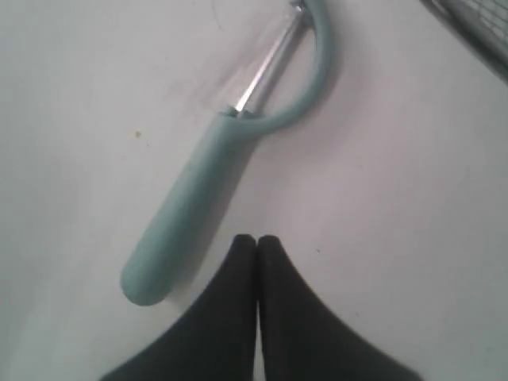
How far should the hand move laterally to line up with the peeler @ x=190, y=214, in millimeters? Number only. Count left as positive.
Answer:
30
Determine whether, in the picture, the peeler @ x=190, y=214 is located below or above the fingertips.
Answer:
above
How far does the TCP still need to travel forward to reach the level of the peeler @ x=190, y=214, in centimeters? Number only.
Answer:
6.2
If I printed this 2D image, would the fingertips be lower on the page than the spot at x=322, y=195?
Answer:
yes
